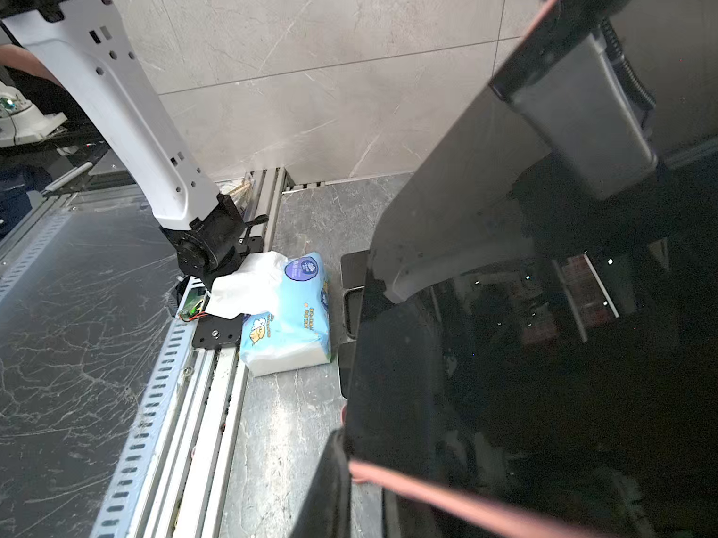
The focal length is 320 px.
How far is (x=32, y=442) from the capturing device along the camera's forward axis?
0.39 meters

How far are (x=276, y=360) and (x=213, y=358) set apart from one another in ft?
0.37

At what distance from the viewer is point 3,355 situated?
48.3cm

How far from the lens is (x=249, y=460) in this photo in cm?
34.8

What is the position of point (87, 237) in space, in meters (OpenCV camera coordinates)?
(-0.531, -0.059, 0.637)

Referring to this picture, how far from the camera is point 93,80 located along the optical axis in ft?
0.88

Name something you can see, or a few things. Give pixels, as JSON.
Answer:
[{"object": "black screen", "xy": [569, 373]}]

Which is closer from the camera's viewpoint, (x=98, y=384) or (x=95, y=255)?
(x=98, y=384)

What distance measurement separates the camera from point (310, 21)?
1.740 feet

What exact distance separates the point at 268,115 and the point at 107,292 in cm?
40.8

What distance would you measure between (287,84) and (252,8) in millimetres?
115

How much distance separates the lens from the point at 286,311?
0.38 m

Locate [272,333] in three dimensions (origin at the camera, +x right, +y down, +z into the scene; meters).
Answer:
(-0.101, 0.070, 0.377)

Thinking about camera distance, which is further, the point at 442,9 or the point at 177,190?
the point at 442,9

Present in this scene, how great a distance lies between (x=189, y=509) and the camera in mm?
328

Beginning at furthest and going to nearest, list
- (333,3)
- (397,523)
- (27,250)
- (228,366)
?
1. (27,250)
2. (333,3)
3. (228,366)
4. (397,523)

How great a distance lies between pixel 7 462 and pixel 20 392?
0.09 m

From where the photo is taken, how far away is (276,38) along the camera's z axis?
1.791 ft
